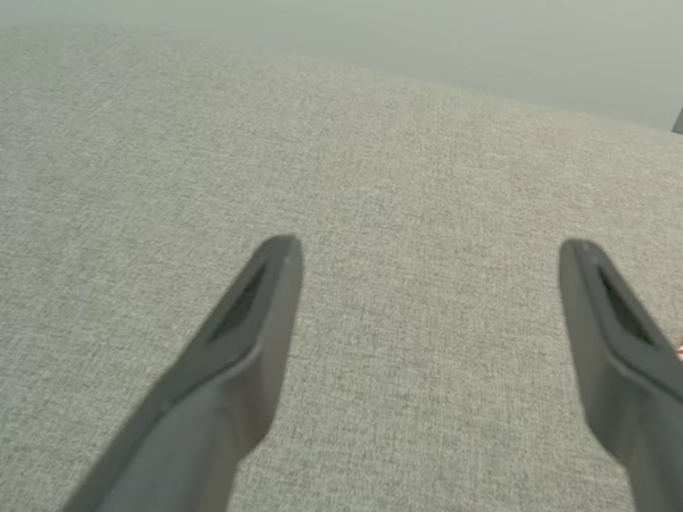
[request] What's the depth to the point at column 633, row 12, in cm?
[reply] about 67 cm
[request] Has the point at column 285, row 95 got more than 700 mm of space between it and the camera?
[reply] no
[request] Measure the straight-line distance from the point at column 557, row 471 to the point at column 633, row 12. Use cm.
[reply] about 62 cm
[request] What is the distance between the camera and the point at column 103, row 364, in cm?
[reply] about 23 cm
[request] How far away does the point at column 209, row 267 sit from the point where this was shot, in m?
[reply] about 0.27 m
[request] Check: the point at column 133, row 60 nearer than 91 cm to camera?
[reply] yes
